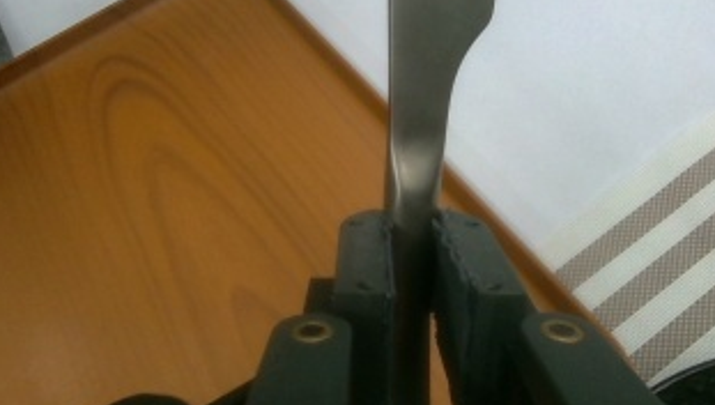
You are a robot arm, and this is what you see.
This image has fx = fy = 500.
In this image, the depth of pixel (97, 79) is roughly 322 millimetres.
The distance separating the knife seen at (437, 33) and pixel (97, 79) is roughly 308 millimetres.
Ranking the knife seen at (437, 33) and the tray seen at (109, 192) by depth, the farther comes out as the tray.
